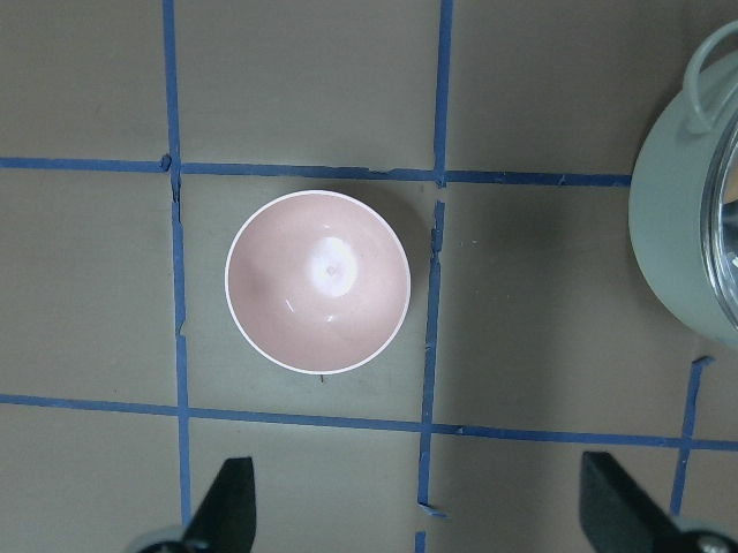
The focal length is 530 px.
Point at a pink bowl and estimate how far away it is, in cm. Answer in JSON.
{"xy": [318, 271], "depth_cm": 48.2}
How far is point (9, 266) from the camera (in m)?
0.52
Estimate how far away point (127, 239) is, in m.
0.50
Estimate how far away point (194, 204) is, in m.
0.49
